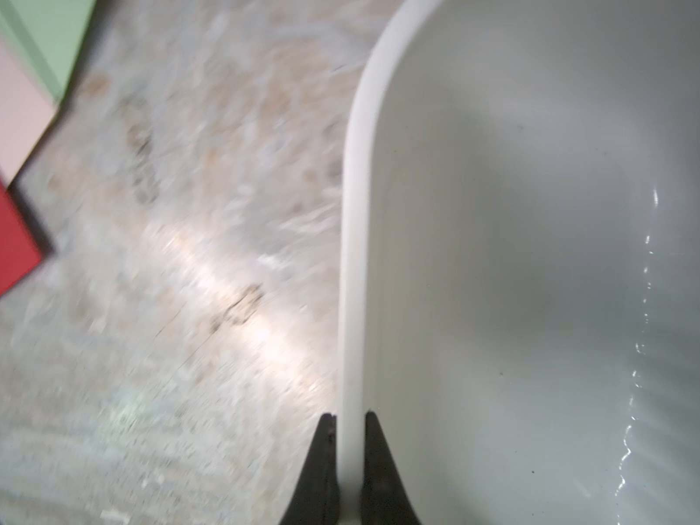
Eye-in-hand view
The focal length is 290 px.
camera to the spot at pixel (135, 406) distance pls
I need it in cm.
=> Approx. 18.9 cm.
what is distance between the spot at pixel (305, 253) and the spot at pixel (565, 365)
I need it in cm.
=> Approx. 13.3 cm.
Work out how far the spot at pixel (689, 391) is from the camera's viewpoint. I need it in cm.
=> Approx. 12.4 cm.
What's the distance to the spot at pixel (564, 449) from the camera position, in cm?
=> Approx. 13.8 cm.
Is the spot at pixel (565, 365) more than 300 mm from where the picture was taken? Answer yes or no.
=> No.
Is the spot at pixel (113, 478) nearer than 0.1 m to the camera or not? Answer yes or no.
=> No.
